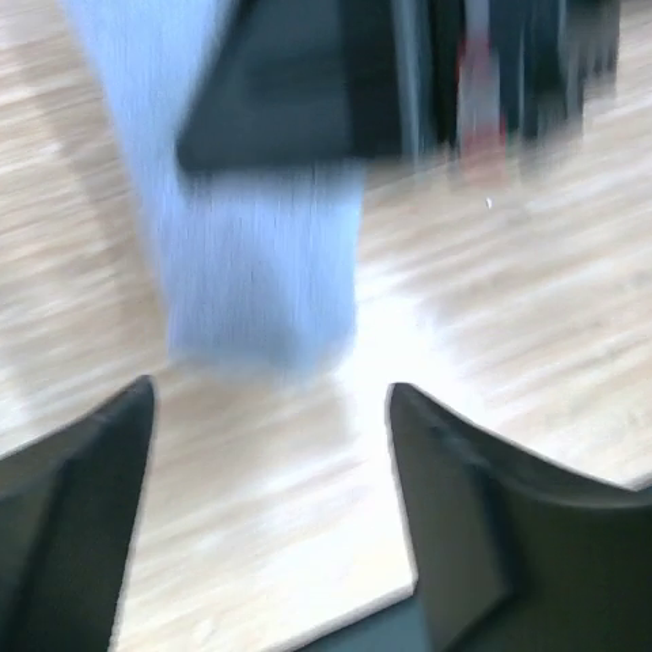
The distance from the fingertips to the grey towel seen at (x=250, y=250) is 4.8 cm.
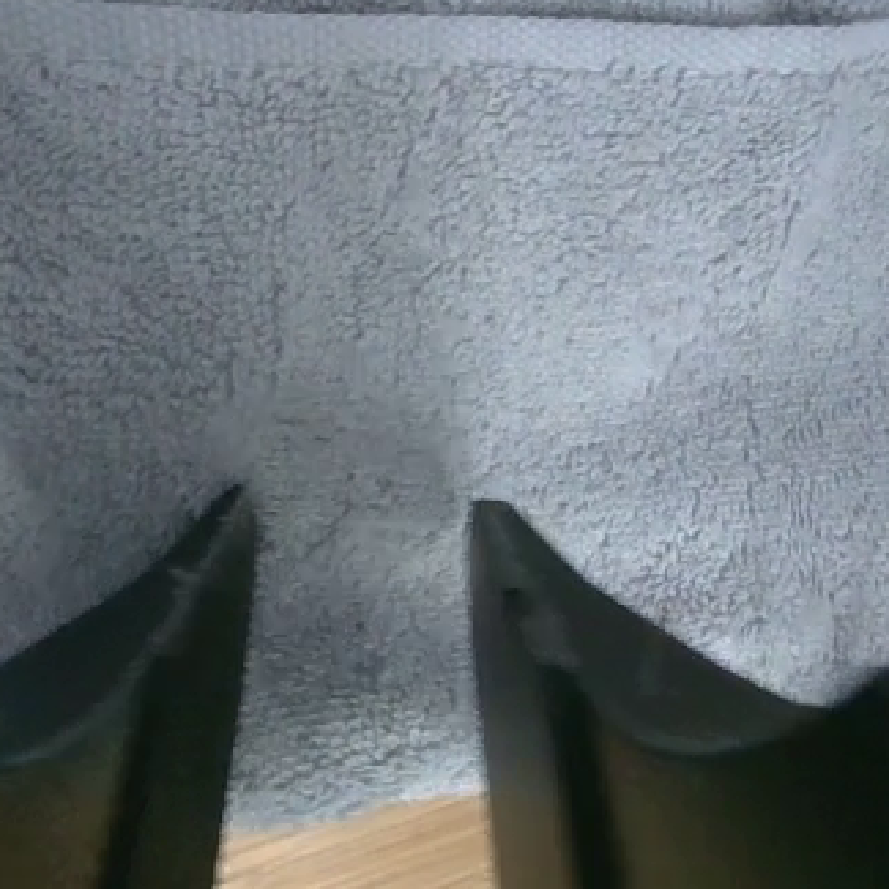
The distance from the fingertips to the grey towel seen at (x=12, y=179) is 6.4 cm.
